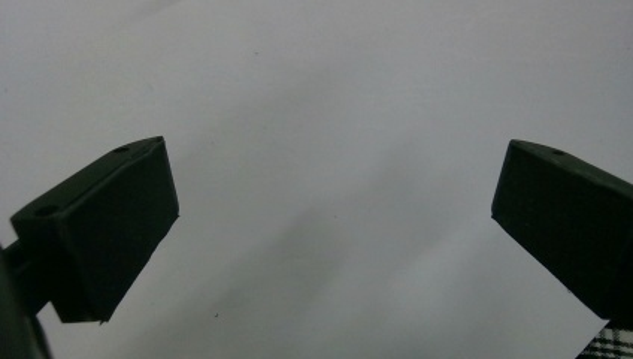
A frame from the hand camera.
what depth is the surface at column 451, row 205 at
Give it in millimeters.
About 151 millimeters from the camera.
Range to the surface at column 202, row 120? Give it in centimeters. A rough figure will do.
It's 17 centimeters away.
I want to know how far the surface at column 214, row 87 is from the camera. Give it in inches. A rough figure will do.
7 inches or so.
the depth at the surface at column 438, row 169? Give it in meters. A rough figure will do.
Somewhere near 0.16 meters.
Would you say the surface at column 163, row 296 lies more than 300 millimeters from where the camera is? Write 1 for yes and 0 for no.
0
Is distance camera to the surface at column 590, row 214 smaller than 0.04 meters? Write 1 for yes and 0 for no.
0
